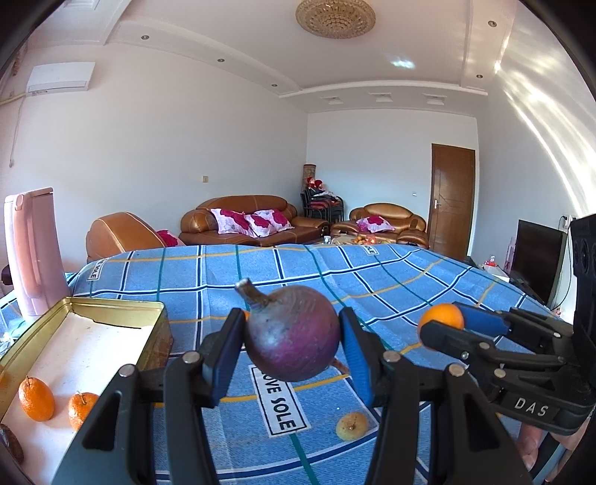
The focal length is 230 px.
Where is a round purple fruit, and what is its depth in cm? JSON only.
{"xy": [294, 334], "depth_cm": 9.3}
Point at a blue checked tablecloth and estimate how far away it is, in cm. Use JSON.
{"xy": [372, 272], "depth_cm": 47.0}
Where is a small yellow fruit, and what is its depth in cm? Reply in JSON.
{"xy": [352, 425], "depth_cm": 13.6}
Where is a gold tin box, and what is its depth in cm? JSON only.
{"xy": [111, 312], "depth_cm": 24.1}
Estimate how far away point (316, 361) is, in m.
0.093
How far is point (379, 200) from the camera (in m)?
4.012
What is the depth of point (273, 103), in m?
3.460
